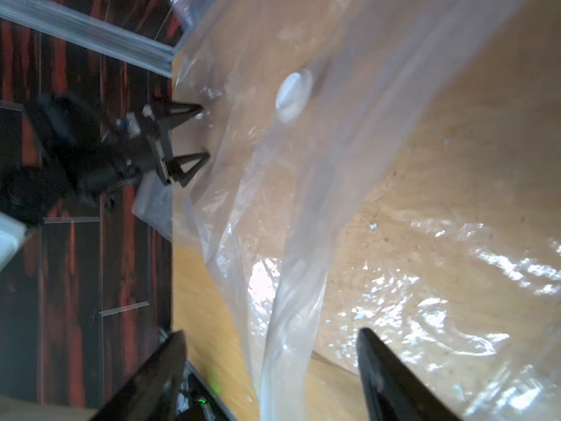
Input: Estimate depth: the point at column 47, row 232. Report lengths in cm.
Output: Its depth is about 50.7 cm.
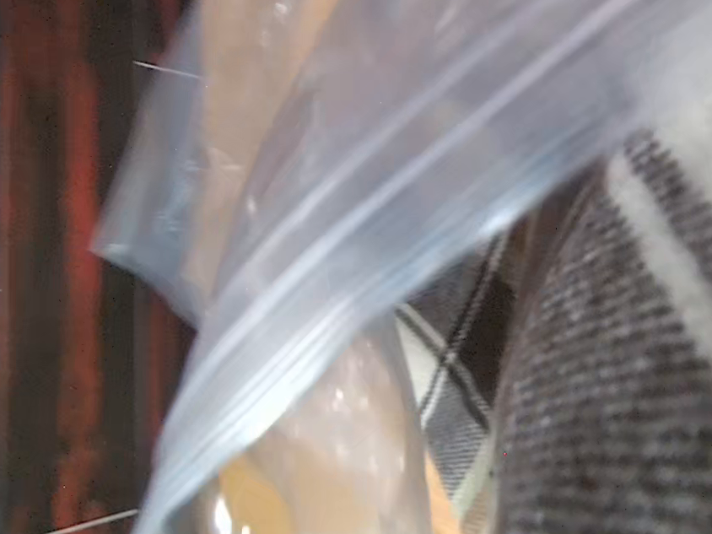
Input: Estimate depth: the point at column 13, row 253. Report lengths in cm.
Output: Its depth is about 66.5 cm.
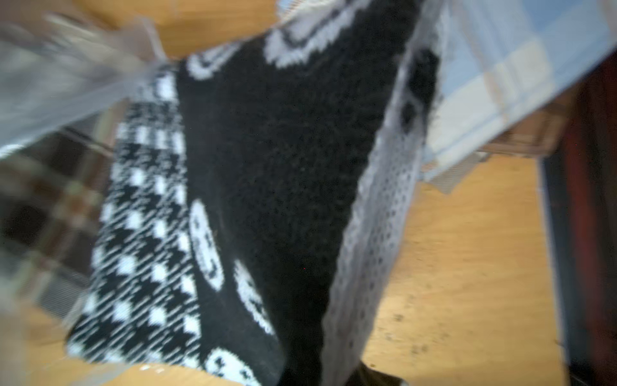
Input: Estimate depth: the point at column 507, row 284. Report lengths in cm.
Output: Its depth is about 28.0 cm.
